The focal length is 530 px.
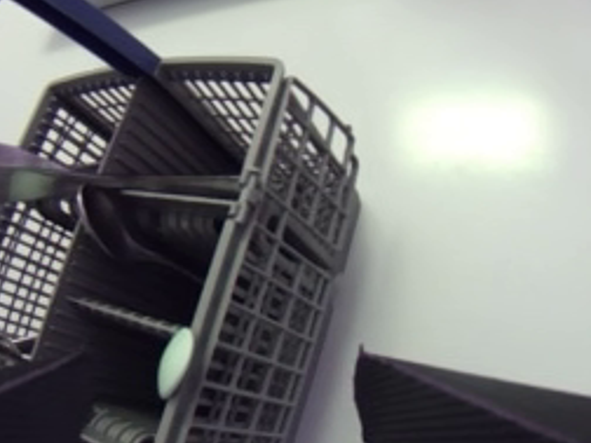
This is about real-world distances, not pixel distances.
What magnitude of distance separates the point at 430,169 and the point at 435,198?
0.058ft

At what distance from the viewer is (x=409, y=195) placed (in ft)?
0.950

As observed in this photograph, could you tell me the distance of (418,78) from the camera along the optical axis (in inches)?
12.45

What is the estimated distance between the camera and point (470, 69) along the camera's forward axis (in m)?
0.304

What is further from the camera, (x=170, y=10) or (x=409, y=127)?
(x=170, y=10)

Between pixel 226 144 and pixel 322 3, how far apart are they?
0.548ft

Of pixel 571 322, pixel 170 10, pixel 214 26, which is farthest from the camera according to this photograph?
pixel 170 10

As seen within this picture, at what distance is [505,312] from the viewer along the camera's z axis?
246 millimetres

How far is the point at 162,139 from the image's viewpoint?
0.244m

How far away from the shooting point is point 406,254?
0.277 metres

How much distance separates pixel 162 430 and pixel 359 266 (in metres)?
0.152

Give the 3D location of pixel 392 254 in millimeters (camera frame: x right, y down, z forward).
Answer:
(52, 17, 280)

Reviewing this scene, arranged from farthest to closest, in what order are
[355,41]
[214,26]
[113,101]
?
[214,26] > [355,41] > [113,101]

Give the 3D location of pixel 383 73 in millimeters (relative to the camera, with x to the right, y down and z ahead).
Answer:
(58, -93, 328)

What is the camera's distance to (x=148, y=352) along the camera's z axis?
259 millimetres

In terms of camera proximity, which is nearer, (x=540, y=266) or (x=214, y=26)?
(x=540, y=266)

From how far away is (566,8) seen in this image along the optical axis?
0.292 meters

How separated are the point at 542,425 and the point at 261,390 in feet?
0.532

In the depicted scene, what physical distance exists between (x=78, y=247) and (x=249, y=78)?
0.335ft

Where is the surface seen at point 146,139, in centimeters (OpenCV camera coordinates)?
(-6.8, -3.8, 23.6)

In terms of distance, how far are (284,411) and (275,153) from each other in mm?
117

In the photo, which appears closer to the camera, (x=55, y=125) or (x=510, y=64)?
(x=55, y=125)

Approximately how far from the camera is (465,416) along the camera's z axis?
6.8cm
